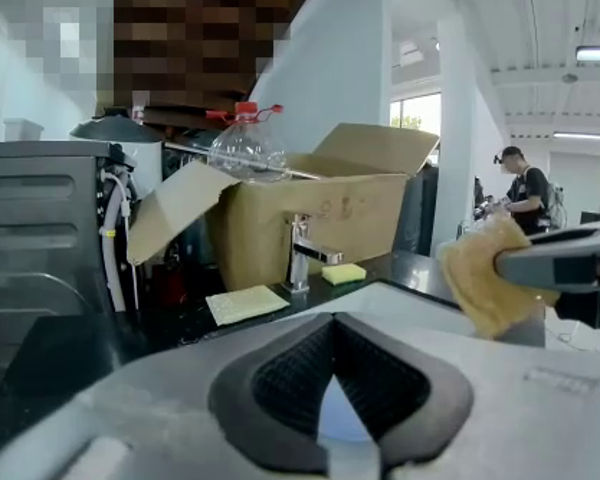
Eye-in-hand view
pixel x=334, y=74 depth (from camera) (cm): 101.6
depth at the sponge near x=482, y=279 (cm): 14.7
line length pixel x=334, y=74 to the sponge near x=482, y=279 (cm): 132.4
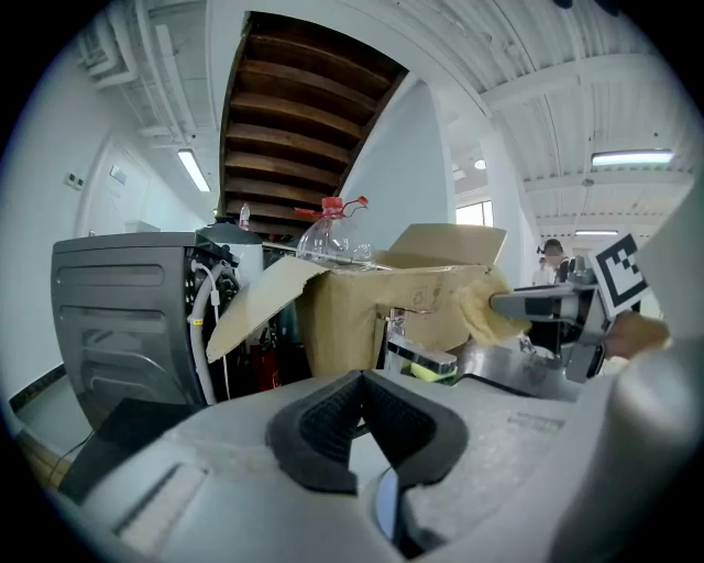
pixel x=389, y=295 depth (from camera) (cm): 31.4
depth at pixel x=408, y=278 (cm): 32.4
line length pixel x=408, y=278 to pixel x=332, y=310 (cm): 16.2
